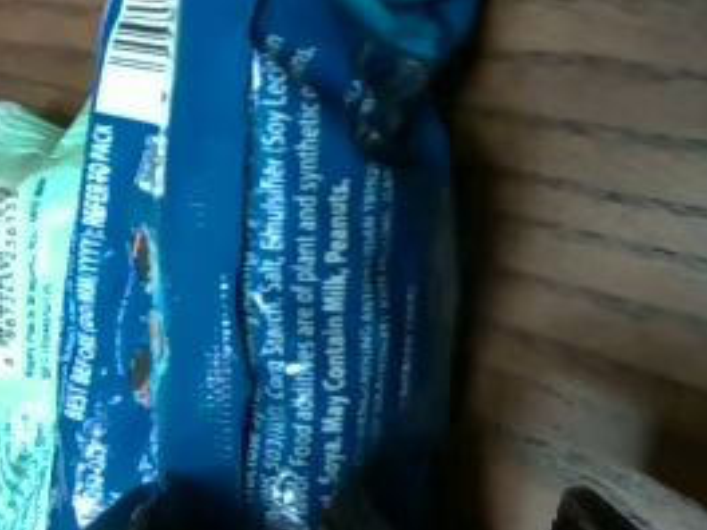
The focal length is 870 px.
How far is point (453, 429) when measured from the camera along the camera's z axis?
0.403 feet

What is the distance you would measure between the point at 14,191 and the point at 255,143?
58 mm

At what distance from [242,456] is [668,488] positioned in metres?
0.05

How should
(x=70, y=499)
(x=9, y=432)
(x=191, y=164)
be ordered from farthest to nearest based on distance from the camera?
(x=9, y=432) > (x=70, y=499) > (x=191, y=164)

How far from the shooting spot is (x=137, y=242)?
0.309 feet

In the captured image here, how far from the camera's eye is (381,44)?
0.09m

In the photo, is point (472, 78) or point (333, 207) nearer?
point (333, 207)

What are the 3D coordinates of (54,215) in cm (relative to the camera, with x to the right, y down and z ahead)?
(-4.1, -0.7, 12.0)

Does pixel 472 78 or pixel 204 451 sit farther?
pixel 472 78

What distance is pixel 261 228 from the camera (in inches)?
3.33

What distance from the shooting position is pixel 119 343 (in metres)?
0.10

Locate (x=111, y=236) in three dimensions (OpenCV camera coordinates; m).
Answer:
(-0.027, -0.003, 0.098)

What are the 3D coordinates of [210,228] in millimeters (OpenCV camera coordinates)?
(-14, -4, 85)

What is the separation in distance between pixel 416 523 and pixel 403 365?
2.7 centimetres

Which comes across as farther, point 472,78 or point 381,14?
point 472,78

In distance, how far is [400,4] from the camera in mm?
91

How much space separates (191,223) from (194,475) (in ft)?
0.08

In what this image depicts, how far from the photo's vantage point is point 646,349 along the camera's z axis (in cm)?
10.6

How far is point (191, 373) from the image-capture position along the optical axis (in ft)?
0.29

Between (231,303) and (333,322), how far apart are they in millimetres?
10

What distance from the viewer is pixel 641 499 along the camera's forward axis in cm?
10.9

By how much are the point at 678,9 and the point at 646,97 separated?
0.01 m

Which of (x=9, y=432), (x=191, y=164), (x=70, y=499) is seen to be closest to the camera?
(x=191, y=164)
